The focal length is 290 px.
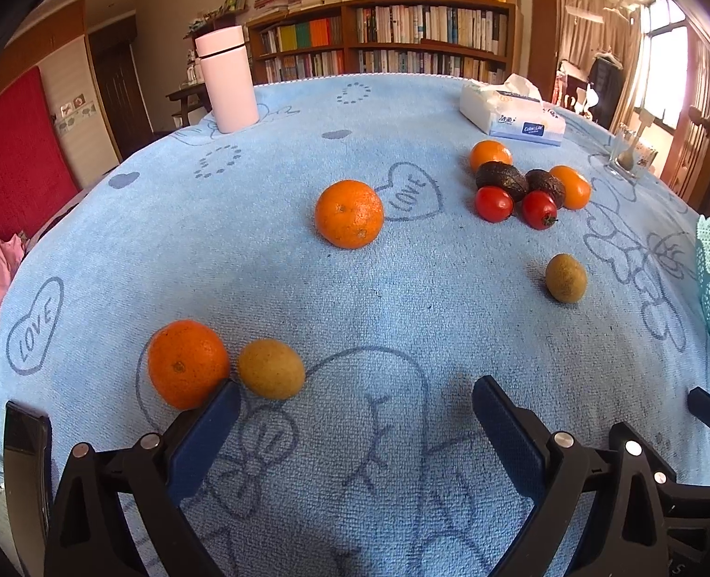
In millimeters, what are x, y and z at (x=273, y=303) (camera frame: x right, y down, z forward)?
(-42, 8, 146)

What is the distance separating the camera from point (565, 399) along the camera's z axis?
0.337 ft

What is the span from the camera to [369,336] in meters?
0.131

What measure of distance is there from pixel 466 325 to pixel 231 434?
0.119 meters

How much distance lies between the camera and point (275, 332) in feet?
0.443

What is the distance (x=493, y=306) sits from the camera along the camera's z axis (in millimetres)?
139

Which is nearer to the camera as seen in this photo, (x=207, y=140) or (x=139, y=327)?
(x=139, y=327)

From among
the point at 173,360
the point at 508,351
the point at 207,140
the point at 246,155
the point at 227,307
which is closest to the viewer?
the point at 173,360

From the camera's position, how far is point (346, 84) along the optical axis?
0.384 metres

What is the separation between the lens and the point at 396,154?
0.240 meters

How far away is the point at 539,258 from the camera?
160 millimetres

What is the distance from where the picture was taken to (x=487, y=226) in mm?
179

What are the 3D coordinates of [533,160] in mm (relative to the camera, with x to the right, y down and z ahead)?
(189, -138, 242)

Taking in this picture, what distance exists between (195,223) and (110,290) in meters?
0.081

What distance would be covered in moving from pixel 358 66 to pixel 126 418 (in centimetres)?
165.9

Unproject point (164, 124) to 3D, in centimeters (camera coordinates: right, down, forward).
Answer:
(-270.9, -235.8, 294.3)

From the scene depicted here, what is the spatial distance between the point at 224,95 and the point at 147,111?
4876 millimetres

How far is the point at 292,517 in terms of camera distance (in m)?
0.080

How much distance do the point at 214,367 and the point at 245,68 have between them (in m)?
0.382

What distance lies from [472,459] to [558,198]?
0.624 ft

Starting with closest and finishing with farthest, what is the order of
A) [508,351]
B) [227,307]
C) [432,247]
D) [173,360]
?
[173,360] → [508,351] → [227,307] → [432,247]

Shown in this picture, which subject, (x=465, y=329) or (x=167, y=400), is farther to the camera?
(x=465, y=329)
